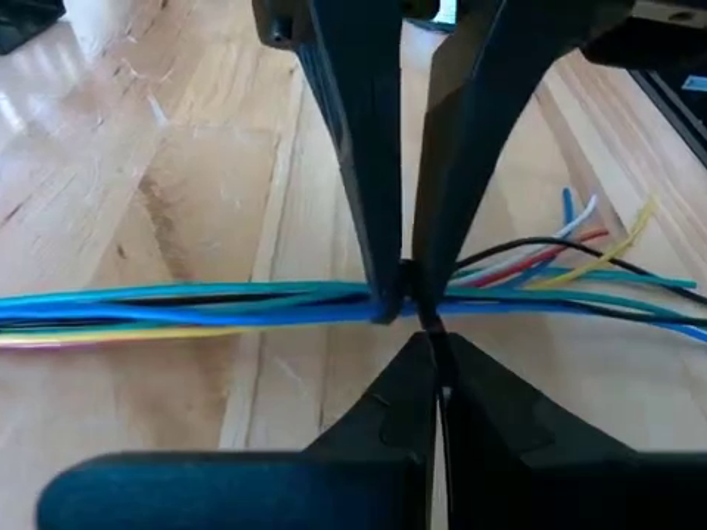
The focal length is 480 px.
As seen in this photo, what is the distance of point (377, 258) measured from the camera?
0.11 meters

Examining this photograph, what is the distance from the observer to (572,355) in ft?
0.47

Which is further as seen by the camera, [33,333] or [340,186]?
[340,186]

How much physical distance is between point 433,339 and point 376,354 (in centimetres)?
4.2

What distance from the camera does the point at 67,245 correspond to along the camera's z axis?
16.1 centimetres

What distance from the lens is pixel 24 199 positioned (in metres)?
0.17

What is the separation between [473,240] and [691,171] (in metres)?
0.13

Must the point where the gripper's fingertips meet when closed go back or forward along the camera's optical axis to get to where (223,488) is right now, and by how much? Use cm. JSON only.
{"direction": "back", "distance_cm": 7.3}

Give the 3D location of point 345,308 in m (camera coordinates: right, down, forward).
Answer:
(-0.002, 0.013, 0.139)

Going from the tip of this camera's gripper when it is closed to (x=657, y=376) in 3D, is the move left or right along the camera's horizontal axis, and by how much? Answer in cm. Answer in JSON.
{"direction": "right", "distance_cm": 7.5}

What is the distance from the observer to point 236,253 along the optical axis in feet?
0.53

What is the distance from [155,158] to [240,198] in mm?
42

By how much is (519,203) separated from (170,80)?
17.4 cm

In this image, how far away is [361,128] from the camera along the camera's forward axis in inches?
4.01

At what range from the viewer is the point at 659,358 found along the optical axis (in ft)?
0.47

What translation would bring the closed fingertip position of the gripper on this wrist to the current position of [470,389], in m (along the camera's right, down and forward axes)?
(-0.001, 0.000, -0.033)

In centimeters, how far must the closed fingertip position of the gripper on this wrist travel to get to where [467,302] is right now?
4.6

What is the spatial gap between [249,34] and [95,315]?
201 mm

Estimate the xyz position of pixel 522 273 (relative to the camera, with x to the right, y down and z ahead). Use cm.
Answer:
(6.0, 0.3, 16.4)

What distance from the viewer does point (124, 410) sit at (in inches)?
5.02

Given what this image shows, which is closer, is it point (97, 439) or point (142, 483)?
point (142, 483)

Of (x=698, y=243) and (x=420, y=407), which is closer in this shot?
(x=420, y=407)

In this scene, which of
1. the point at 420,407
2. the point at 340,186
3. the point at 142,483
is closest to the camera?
the point at 142,483

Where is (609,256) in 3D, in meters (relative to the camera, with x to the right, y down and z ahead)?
(0.097, -0.003, 0.172)

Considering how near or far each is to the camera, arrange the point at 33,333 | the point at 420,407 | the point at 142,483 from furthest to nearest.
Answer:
the point at 33,333, the point at 420,407, the point at 142,483

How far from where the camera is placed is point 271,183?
18.9 cm

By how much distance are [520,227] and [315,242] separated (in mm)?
79
